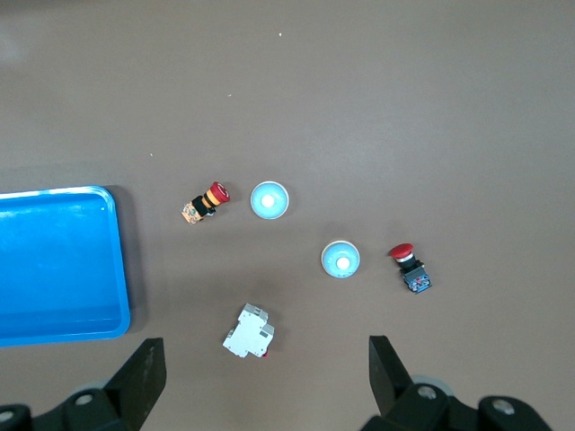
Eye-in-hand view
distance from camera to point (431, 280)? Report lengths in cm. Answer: 58.9
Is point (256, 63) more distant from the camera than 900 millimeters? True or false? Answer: false
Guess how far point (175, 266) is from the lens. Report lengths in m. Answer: 0.605
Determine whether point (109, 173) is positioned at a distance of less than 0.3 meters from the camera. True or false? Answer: false
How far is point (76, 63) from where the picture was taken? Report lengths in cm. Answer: 57.9
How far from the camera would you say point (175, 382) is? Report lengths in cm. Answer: 62.7
